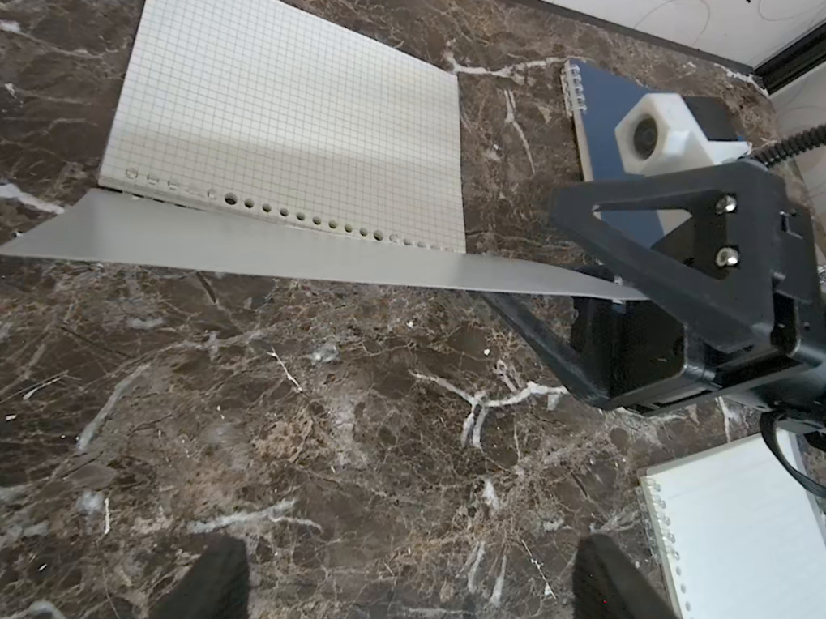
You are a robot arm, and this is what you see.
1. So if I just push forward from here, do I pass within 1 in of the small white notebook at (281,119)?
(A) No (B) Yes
(A)
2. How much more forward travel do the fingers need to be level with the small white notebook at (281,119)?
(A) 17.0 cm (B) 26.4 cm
(B)
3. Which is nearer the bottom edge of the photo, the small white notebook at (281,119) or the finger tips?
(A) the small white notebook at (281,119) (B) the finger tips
(B)
